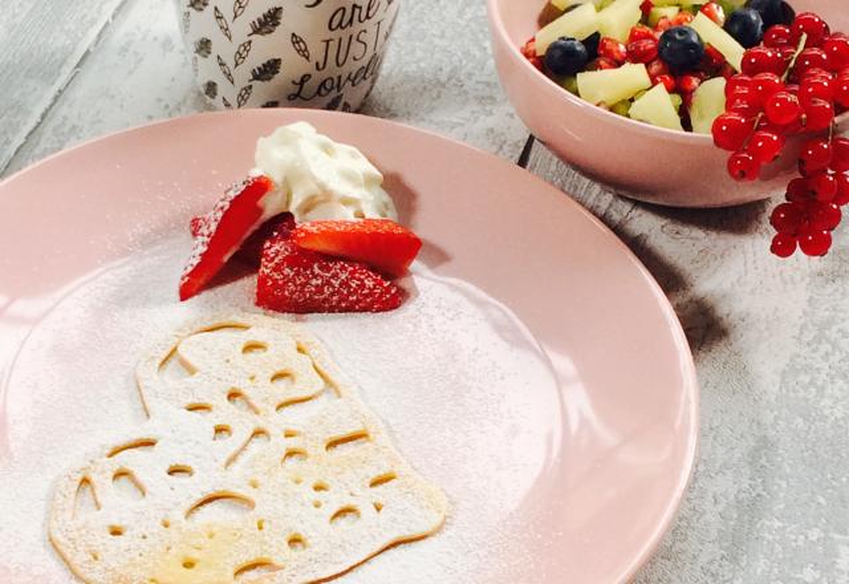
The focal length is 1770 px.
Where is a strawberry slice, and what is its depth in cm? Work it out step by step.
Position in the image: (319, 282)
Opposite edges: (260, 271), (402, 299)
Apparent size = √((402 − 260)² + (299 − 271)²) = 145 px
Real size ≈ 4.3 cm
Distance from the camera = focal length × real size ÷ apparent size = 1770 × 4.3 ÷ 145 = 52.5 cm
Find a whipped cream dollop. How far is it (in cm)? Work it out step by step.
Position in the image: (321, 175)
Opposite edges: (256, 144), (397, 214)
Apparent size = √((397 − 256)² + (214 − 144)²) = 157 px
Real size ≈ 4.7 cm
Distance from the camera = focal length × real size ÷ apparent size = 1770 × 4.7 ÷ 157 = 53.0 cm
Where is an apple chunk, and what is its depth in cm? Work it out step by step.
Position in the image: (613, 84)
Opposite edges: (579, 90), (648, 77)
Apparent size = √((648 − 579)² + (90 − 77)²) = 70 px
Real size ≈ 2.1 cm
Distance from the camera = focal length × real size ÷ apparent size = 1770 × 2.1 ÷ 70 = 53.1 cm
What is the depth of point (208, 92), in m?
0.599
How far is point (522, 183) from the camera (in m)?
0.552
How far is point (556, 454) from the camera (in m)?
0.491
